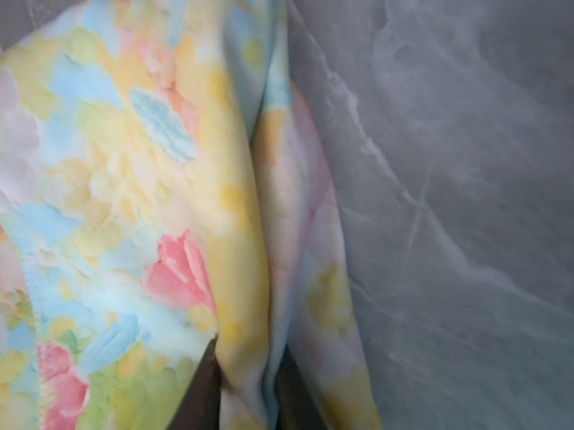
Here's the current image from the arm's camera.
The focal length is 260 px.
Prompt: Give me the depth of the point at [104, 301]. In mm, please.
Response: about 91 mm

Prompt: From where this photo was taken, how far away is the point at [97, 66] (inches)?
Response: about 2.8 in

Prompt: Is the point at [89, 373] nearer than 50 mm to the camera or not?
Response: no

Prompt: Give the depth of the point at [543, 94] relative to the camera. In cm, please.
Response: about 9.6 cm

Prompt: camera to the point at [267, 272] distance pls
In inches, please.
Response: about 3.1 in

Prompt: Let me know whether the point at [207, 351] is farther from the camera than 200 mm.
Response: no

